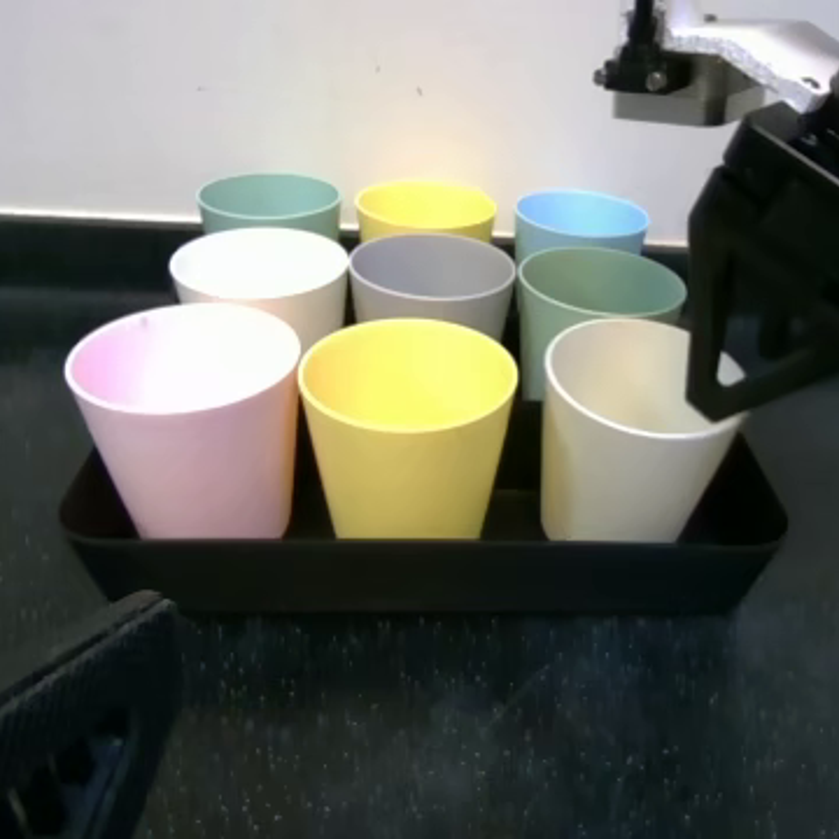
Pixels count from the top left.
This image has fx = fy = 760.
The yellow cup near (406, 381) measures 0.063m across.
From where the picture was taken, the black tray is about 0.269m away.
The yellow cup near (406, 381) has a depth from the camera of 0.295m.
